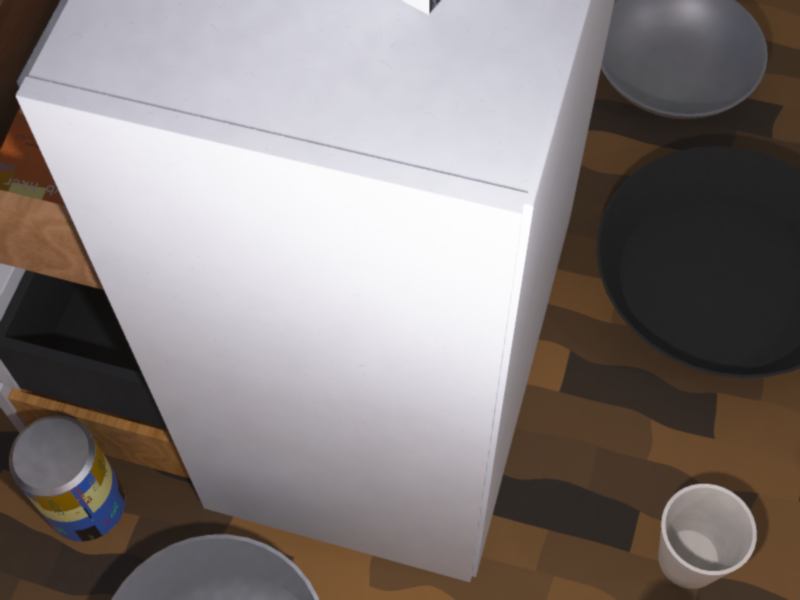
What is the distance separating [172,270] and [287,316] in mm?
67

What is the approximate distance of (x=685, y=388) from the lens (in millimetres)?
1112

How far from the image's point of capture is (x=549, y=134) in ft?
1.80

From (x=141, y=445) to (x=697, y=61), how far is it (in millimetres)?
679

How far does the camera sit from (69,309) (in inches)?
39.92

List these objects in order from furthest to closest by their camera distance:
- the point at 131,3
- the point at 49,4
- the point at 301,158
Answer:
1. the point at 49,4
2. the point at 131,3
3. the point at 301,158

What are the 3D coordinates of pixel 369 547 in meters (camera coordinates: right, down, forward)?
(-0.025, 0.203, 1.026)

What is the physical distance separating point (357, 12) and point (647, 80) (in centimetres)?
74.1

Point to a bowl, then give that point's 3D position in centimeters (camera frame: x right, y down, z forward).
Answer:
[684,55], at (29.1, -25.0, 128.3)

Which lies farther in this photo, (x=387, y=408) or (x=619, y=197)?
(x=619, y=197)

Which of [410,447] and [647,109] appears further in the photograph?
[647,109]

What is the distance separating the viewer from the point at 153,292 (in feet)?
2.32

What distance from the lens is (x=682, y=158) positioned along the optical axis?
3.871ft

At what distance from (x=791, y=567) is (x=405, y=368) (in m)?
0.50

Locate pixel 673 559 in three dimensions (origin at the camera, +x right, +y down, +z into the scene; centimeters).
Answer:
(21.1, 20.1, 96.9)

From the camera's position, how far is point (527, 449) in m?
1.09

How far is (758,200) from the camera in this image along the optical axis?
3.922 feet

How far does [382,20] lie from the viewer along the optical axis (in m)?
0.58
